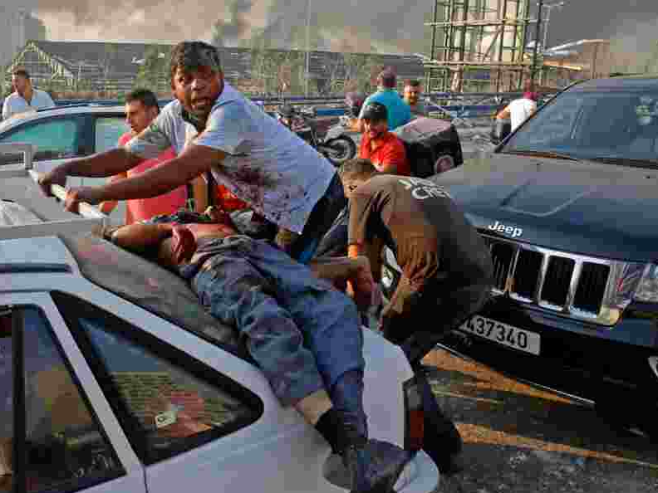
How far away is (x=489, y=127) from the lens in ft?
69.6

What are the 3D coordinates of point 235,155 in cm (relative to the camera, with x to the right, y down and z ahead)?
(-35, -34, 265)

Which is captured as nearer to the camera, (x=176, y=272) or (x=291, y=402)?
(x=291, y=402)

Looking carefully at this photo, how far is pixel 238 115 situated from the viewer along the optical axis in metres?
2.60

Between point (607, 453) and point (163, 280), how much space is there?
239 cm

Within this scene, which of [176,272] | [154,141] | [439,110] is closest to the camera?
[176,272]

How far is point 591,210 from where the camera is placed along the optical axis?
11.6 feet

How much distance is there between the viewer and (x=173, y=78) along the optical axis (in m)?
2.76

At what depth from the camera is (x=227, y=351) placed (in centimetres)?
195

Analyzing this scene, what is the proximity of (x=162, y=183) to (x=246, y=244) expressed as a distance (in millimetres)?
351

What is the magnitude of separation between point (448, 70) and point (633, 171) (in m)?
32.5

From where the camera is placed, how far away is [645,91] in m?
4.71

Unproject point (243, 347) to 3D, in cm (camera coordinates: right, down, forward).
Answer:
(-25, 29, 204)

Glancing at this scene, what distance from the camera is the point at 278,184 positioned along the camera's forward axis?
8.98 feet

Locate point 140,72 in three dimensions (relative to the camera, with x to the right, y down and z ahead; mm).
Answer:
(-10090, -9331, 37973)

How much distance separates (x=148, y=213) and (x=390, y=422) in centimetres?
264

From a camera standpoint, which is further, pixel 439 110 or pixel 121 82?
pixel 121 82

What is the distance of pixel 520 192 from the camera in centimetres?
387

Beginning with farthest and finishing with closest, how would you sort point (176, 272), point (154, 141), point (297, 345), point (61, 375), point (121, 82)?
point (121, 82) → point (154, 141) → point (176, 272) → point (297, 345) → point (61, 375)

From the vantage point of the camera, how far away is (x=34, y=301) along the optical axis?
5.57 ft

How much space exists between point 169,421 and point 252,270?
63 cm

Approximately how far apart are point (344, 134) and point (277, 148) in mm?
10343

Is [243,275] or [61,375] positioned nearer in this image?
[61,375]
